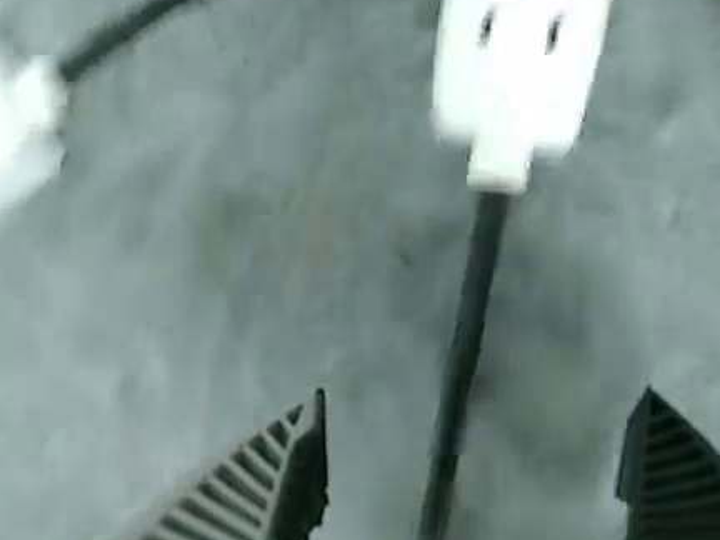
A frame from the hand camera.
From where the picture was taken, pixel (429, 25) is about 16.5 cm away.
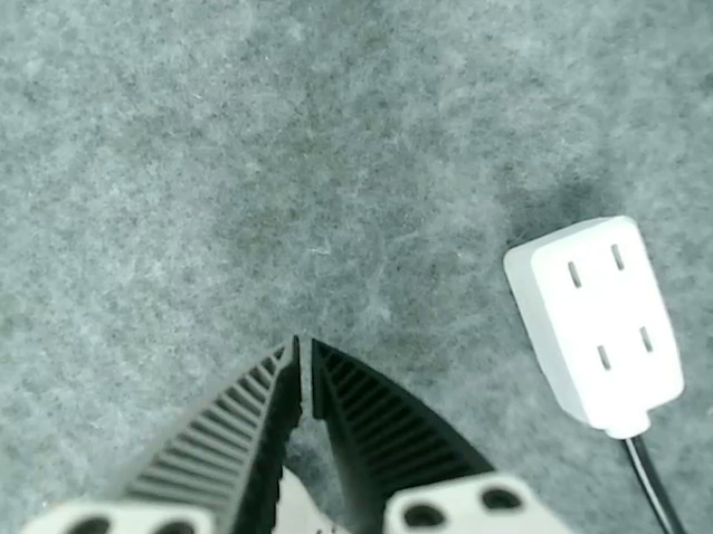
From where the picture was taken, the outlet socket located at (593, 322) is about 12.5 cm away.
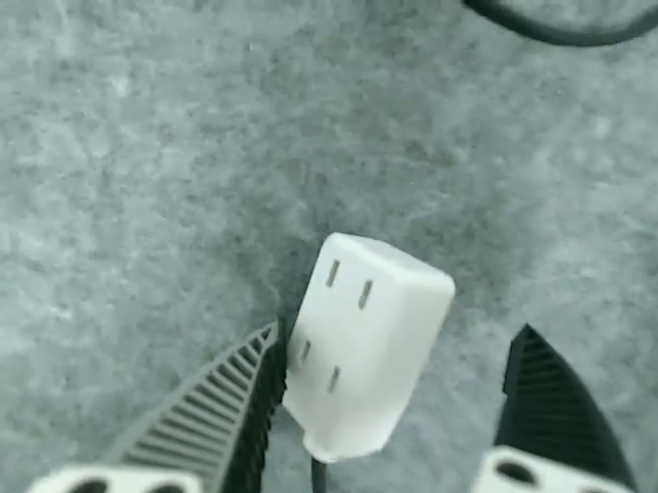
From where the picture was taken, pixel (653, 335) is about 15.0 cm away.
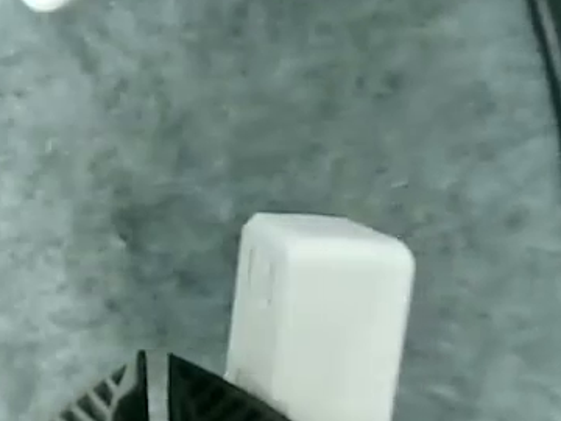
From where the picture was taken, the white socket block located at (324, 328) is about 10.5 cm away.
